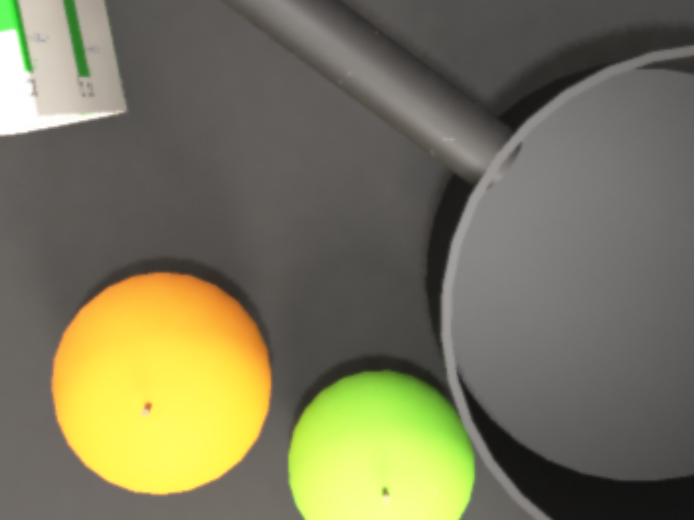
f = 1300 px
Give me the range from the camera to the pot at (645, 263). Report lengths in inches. roughly 19.7 inches
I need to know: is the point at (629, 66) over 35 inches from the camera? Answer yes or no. no
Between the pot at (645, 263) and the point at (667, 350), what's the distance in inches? roughly 1.4 inches
